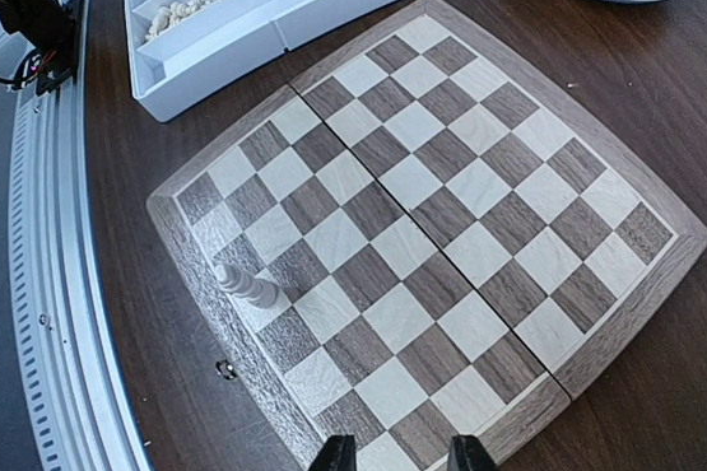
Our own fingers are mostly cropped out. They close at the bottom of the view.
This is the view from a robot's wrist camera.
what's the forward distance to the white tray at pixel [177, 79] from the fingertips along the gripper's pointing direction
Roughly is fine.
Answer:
11 in.
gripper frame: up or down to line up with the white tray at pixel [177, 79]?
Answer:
Up.
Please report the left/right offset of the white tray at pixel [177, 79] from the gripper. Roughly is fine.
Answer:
Left by 7 in.
